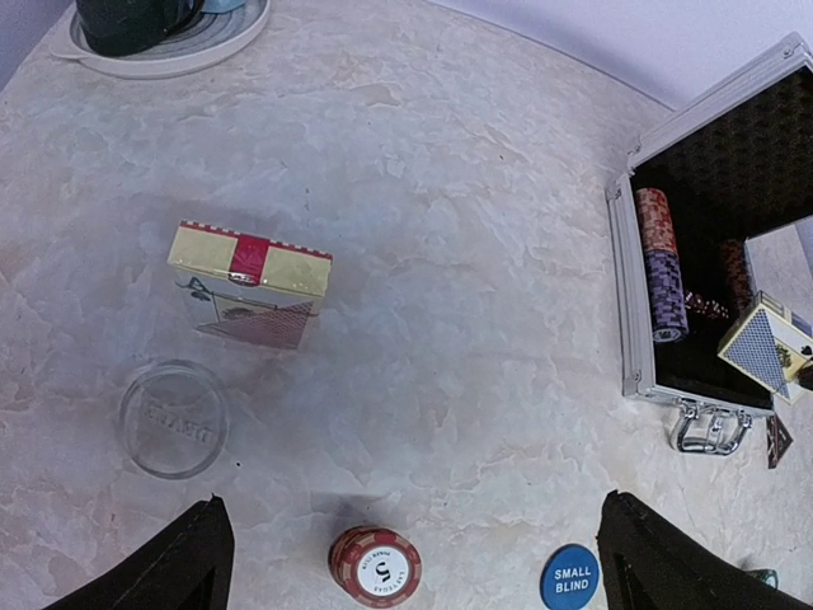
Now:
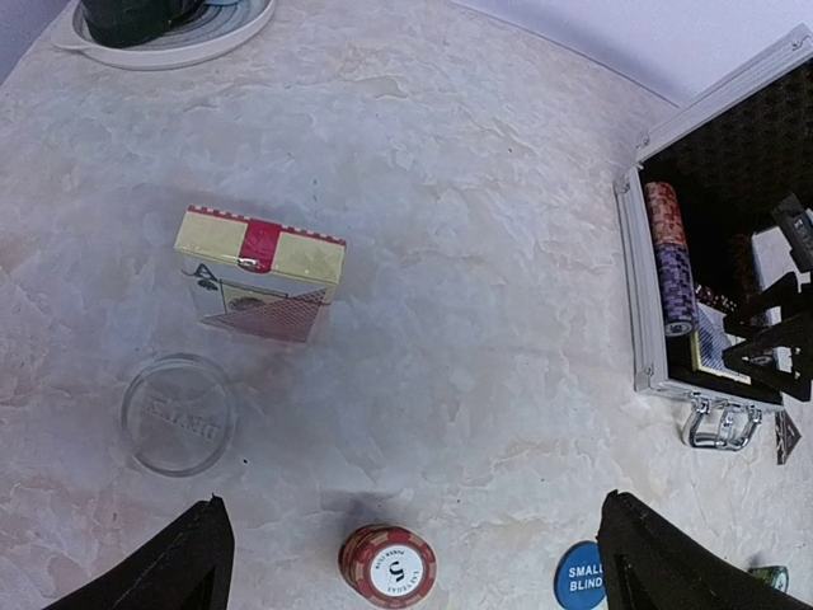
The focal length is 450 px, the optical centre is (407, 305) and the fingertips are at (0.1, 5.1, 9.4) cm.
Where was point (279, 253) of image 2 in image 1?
[267, 268]
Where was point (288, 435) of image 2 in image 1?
[280, 439]
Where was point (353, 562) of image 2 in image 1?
[341, 562]
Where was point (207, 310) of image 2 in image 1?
[201, 319]
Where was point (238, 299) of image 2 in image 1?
[229, 309]
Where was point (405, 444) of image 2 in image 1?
[394, 448]
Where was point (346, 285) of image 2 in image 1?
[336, 293]
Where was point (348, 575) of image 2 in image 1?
[337, 574]
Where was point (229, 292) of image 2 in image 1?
[221, 303]
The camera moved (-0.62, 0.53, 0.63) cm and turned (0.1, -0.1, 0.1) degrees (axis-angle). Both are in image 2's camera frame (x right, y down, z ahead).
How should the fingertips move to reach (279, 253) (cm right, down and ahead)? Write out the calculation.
Match in image 1: (267, 268)
Lens distortion: small
Without the rotation = (267, 268) rotated by (-0.1, 0.1, -0.1) degrees = (268, 269)
Shift in y = 269 - 253 = 16 px
Pixels from centre = 269 - 305 = -36 px
Depth = (focal length · move down - pixels from centre · move ahead) / shift = (450 · 0.53 - (-36) · 0.63) / 16 = (238.5 - (-22.68)) / 16 = 261.18 / 16 = 16.3 cm
Right of the camera ≈ -4.8 cm
Down from the camera ≈ -2.0 cm
From the fingertips = (right, down, depth) - fingertips = (-4.8, -2.0, 16.3) - (0.1, 5.1, 9.4) = (-4.9, -7.1, 6.9) cm
Would the fingertips close on that exact spot? no
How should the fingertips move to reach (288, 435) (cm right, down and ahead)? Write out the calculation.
Match in image 1: (280, 439)
Lens distortion: small
Without the rotation = (280, 439) rotated by (-0.1, 0.1, -0.1) degrees = (281, 440)
Shift in x = 281 - 288 = -7 px, too small to triangulate
Depth ≈ 22.4 cm
Right of the camera ≈ -6.2 cm
Down from the camera ≈ 6.8 cm
From the fingertips = (right, down, depth) - fingertips = (-6.2, 6.8, 22.4) - (0.1, 5.1, 9.4) = (-6.3, 1.7, 13.0) cm
Would the fingertips close on that exact spot? no
